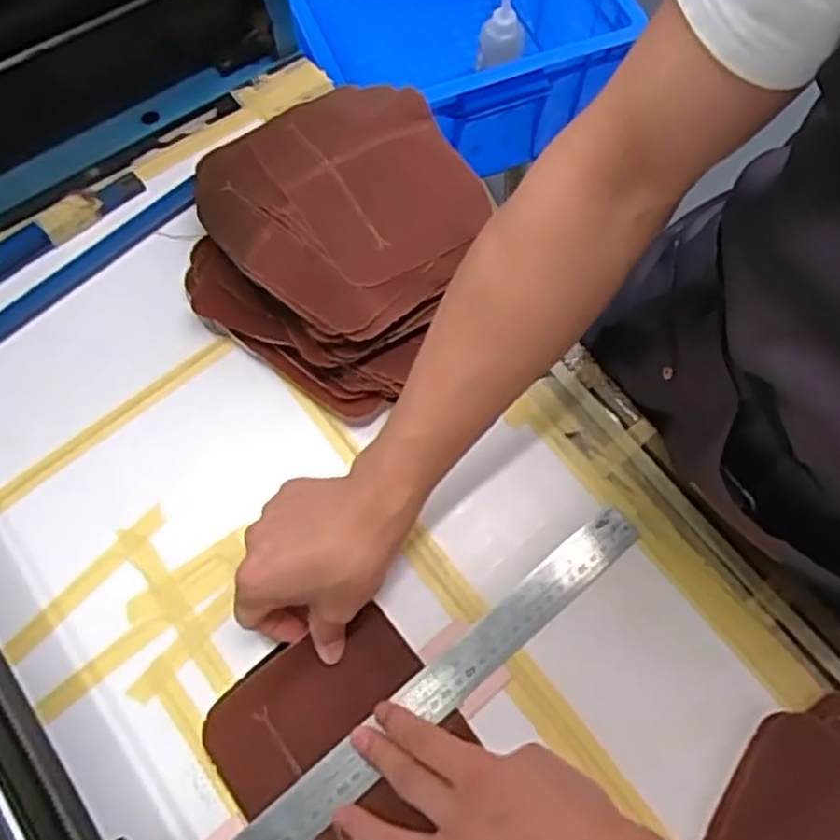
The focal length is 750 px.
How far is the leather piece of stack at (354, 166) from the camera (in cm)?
57.5
